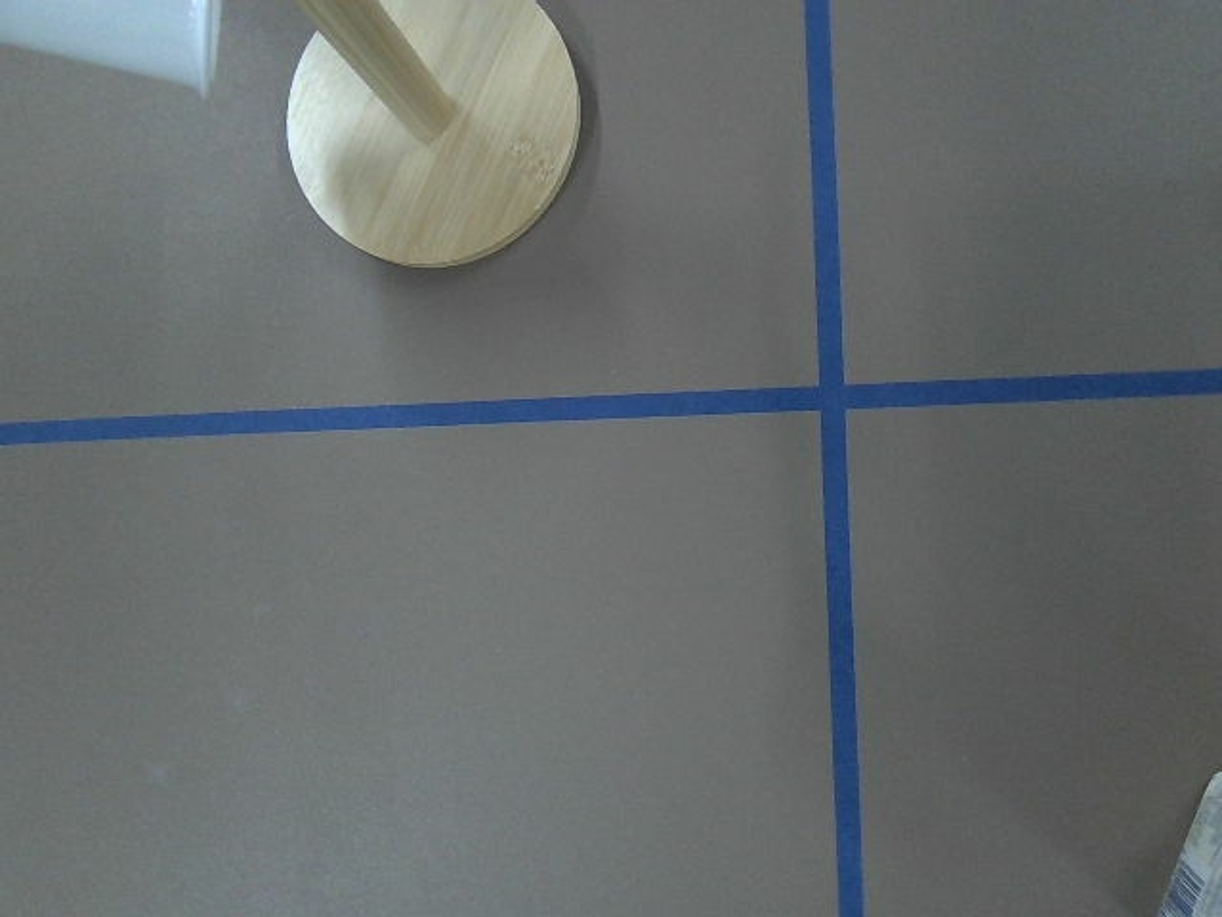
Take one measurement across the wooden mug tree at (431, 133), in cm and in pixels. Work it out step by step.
True size: about 12.5 cm
Edge pixels: (289, 133), (577, 133)
Apparent size = 577 - 289 = 288 px
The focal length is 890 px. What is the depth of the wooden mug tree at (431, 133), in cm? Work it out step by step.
Depth = focal length * true size / apparent size = 890 * 12.5 / 288 = 38.6 cm
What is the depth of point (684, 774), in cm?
36.9
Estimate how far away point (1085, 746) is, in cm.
34.9
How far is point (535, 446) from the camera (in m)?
0.379
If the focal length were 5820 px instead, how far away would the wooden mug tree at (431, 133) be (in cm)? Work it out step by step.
Depth = focal length * true size / apparent size = 5820 * 12.5 / 288 = 252.6 cm
